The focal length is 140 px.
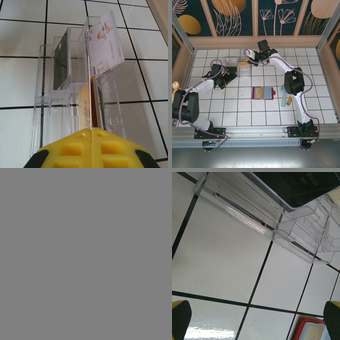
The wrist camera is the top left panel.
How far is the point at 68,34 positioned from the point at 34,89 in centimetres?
10.8

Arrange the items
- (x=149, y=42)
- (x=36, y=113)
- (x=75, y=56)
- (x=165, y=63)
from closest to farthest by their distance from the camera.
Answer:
(x=36, y=113), (x=75, y=56), (x=165, y=63), (x=149, y=42)

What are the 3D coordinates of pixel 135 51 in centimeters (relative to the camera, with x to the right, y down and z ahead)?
(11.9, -7.6, 31.8)

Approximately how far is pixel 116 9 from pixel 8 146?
401mm

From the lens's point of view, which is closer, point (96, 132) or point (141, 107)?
point (96, 132)

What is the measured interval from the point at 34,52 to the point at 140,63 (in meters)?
0.23

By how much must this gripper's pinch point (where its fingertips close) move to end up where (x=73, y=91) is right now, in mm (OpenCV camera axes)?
(-19, -25, 92)

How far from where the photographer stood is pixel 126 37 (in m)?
0.34

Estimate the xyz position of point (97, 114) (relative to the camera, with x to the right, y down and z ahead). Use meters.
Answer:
(0.013, 0.029, 0.129)

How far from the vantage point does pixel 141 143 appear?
223 millimetres

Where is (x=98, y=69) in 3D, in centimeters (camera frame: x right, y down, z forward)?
(1.8, -1.8, 16.9)

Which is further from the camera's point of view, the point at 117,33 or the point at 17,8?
the point at 17,8

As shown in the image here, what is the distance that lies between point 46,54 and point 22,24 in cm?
9.7

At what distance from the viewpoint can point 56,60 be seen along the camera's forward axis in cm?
22.4

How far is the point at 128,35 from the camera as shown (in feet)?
1.11

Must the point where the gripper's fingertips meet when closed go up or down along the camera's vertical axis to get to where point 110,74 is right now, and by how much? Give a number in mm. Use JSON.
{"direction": "up", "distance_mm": 47}

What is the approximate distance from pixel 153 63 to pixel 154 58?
14 mm

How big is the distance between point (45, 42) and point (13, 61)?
0.07 m

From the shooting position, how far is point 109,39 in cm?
16.6

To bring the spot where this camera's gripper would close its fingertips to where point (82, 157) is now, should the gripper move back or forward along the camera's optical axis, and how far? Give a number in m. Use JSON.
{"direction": "back", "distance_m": 0.035}

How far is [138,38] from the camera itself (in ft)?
1.12

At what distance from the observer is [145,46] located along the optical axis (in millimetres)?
332

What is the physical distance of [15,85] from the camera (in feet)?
0.78

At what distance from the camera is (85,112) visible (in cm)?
15.8

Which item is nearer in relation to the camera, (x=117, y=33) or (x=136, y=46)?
(x=117, y=33)

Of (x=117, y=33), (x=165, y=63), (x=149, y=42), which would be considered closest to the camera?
(x=117, y=33)

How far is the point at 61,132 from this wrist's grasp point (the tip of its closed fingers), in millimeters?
133
